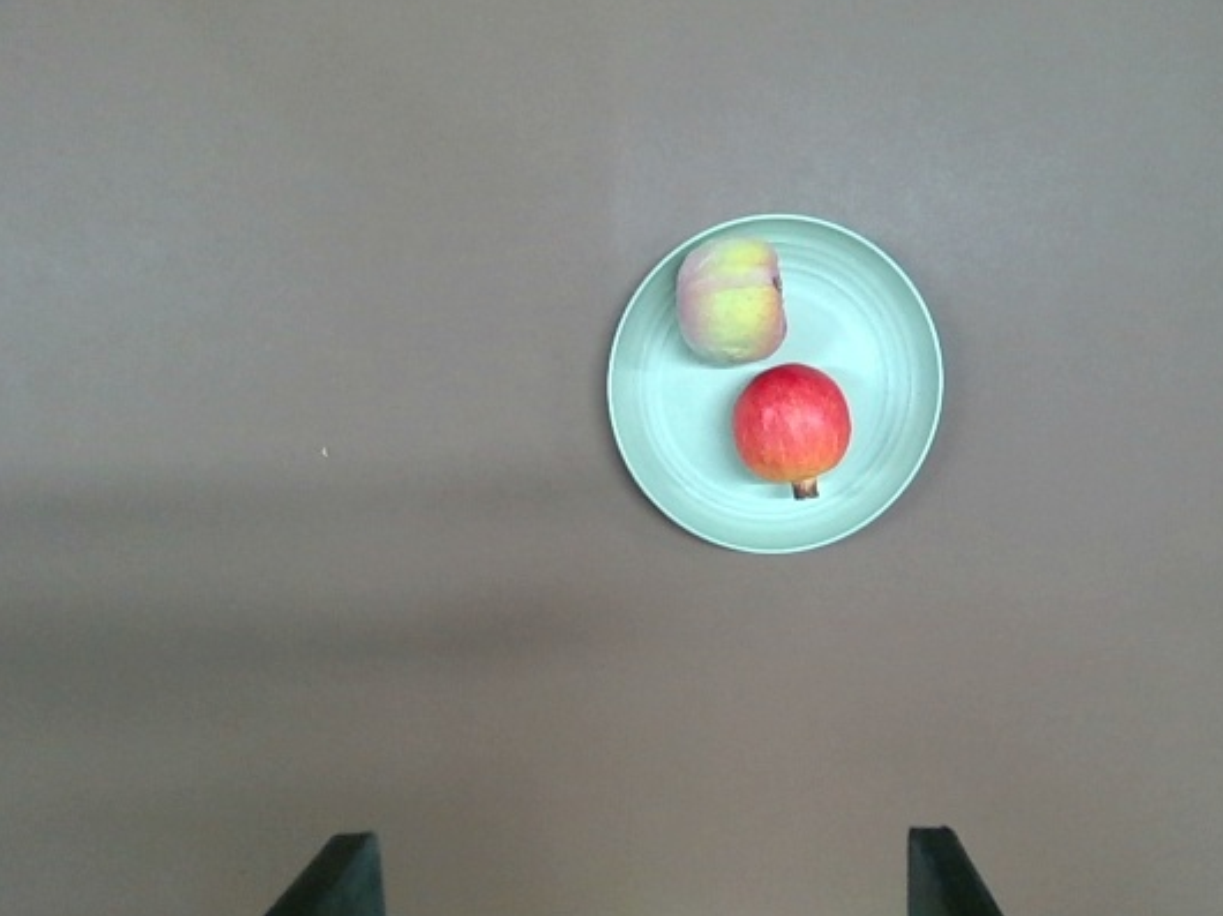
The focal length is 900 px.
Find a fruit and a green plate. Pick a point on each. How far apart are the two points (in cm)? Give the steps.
Fruit: pixel (794, 425), depth ≈ 55.4 cm
Green plate: pixel (861, 321), depth ≈ 60.2 cm
Difference across the image ≈ 9.1 cm
Depth difference = 60.2 − 55.4 = 4.8 cm
Straight-line distance = √(difference across the image² + depth difference²) = √(9.1² + 4.8²) = 10.3 cm
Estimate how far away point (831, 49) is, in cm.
57.5
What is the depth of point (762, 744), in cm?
66.8
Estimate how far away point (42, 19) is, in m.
0.559
